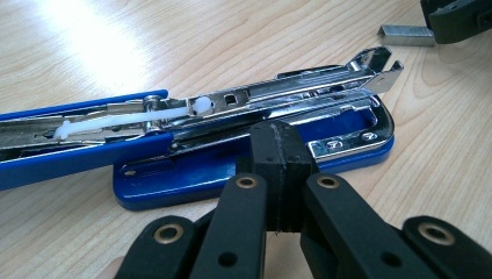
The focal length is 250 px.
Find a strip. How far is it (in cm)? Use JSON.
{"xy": [405, 33], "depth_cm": 17.5}
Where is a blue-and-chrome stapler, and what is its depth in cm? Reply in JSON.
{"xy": [243, 134], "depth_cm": 10.5}
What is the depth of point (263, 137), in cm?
8.1
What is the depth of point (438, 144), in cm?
13.0
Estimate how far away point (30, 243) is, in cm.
10.0
